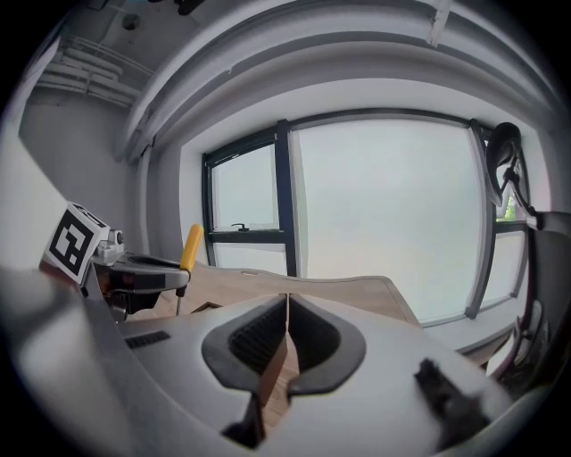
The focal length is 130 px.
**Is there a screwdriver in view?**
yes

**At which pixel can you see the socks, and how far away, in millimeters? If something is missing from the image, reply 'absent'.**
absent

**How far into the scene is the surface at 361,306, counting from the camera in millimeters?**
352 mm

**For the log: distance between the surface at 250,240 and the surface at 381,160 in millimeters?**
1190 mm

